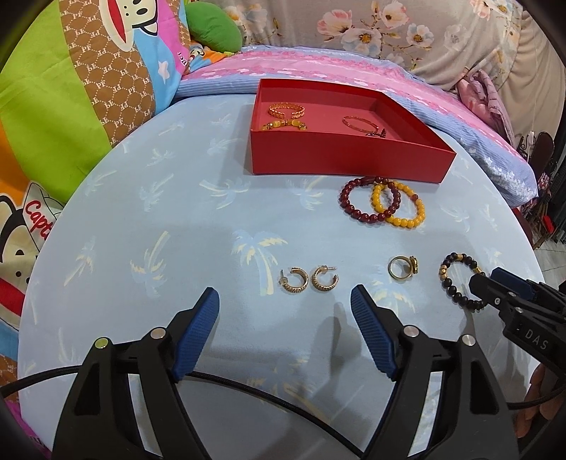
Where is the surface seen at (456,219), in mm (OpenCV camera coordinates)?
(199, -12, 191)

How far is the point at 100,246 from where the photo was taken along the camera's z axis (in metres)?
0.147

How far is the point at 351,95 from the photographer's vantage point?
0.347 meters

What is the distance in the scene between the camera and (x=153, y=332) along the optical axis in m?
0.068

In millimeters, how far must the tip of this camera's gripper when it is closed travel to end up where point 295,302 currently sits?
15

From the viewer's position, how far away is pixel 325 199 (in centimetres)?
19.7

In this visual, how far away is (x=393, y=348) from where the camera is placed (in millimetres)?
65

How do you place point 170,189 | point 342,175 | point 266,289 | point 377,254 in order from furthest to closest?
point 342,175
point 170,189
point 377,254
point 266,289

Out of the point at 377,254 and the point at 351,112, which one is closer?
the point at 377,254

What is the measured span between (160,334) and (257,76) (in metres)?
0.501

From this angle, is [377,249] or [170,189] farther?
[170,189]

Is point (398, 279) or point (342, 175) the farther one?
point (342, 175)

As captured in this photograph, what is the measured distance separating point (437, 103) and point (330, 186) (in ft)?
2.203

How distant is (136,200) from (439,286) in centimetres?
29.5

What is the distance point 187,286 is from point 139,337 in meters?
0.052

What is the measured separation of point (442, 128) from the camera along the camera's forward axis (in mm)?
365

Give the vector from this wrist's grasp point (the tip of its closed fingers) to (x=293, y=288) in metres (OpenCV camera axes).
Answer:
(0.007, 0.004, 0.009)

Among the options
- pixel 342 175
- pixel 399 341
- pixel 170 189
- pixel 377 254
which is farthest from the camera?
pixel 342 175

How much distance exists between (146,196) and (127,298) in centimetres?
11.0

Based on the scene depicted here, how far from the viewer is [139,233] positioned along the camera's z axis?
0.161m

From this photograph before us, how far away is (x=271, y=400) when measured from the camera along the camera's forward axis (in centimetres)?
9.4

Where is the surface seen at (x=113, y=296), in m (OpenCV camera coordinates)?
(-0.129, 0.051, 0.123)

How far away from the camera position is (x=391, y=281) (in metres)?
0.145

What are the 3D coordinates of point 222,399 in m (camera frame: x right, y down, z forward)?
(-0.034, 0.096, 0.092)

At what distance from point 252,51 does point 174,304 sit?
1040 mm

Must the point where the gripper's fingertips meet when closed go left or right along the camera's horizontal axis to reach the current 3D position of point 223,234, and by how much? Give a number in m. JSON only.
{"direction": "left", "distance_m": 0.046}

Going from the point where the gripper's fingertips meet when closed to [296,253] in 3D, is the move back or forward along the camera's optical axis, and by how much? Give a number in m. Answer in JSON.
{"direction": "forward", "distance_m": 0.028}
